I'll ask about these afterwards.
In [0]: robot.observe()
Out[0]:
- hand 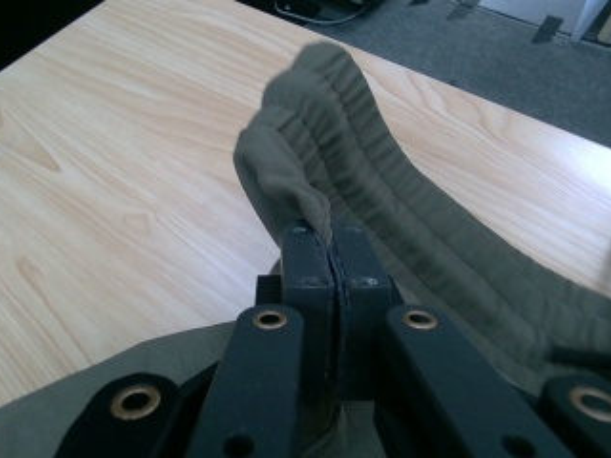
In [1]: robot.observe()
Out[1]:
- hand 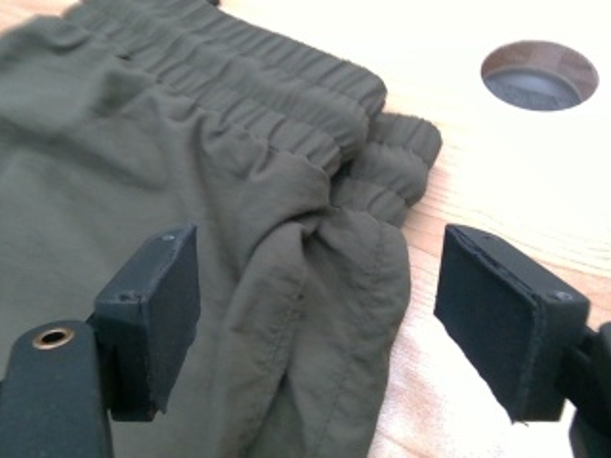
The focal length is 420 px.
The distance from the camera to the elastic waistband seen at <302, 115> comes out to 16.4cm.
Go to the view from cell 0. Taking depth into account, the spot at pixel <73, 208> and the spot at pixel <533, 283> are 25.0cm apart.
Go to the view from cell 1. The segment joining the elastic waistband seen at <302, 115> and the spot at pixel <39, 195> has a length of 11.4cm.
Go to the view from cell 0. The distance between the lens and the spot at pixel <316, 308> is 8.0cm.
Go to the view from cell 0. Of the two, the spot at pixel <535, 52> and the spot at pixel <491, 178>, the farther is the spot at pixel <535, 52>.
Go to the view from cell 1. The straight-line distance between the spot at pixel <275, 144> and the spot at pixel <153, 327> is 10.9cm.
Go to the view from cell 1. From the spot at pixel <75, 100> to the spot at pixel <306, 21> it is 13.6cm.
